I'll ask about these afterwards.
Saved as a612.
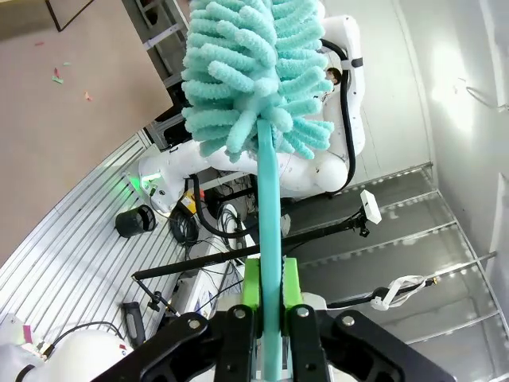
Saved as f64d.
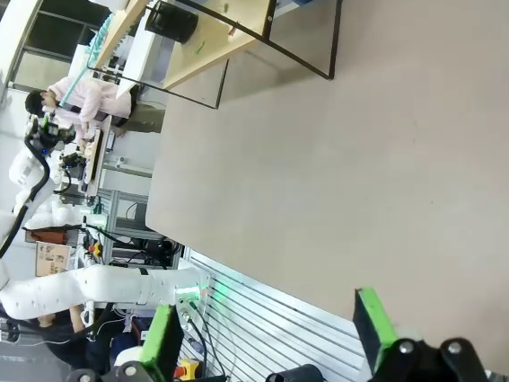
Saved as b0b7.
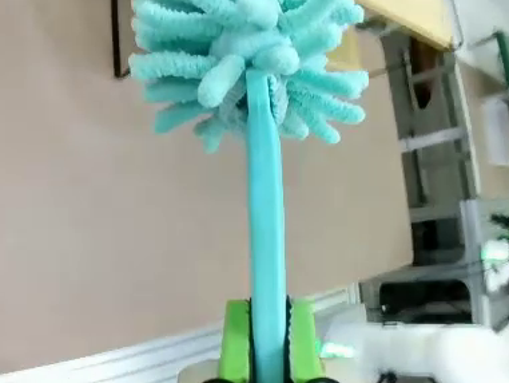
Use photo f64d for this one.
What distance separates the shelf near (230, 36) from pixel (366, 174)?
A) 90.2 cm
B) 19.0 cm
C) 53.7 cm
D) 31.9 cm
D
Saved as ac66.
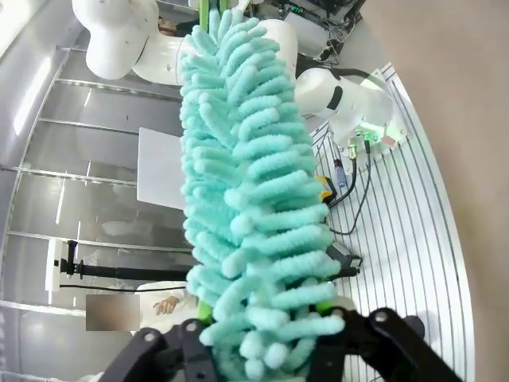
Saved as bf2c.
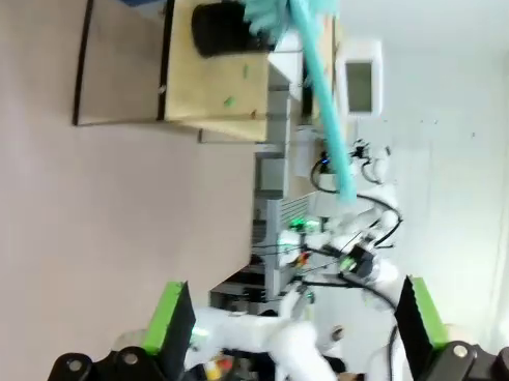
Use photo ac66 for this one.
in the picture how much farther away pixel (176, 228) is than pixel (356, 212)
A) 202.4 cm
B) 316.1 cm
A
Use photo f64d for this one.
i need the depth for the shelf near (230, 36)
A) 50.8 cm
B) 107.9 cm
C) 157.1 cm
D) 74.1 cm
A
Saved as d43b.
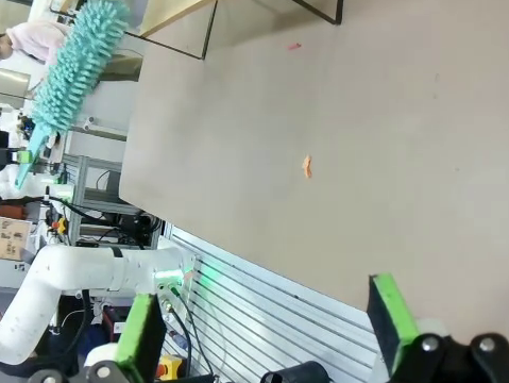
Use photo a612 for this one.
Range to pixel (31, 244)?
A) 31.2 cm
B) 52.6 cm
B
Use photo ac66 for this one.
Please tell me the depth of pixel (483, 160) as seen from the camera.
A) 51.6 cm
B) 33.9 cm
B
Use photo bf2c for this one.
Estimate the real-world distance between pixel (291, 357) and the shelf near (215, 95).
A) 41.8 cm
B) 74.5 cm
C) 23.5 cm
B
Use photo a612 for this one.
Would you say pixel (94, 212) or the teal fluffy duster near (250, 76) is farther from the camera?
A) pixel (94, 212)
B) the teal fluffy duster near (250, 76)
A
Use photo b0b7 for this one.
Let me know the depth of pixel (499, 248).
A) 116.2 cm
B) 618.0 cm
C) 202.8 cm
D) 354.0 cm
C
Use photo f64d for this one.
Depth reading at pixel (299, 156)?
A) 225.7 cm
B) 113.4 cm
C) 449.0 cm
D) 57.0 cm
D
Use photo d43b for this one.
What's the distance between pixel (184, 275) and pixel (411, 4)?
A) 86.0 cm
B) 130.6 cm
A
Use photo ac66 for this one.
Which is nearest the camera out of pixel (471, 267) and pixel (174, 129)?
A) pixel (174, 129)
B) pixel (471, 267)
B
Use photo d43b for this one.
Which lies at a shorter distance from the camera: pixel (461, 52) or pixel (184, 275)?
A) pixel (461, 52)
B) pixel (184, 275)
A
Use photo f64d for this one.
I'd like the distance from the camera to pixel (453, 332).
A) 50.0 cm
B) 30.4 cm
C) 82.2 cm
B
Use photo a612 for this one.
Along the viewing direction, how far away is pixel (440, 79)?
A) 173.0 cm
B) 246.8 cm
B
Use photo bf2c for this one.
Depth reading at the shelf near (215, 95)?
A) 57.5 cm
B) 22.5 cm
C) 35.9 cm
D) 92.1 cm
A
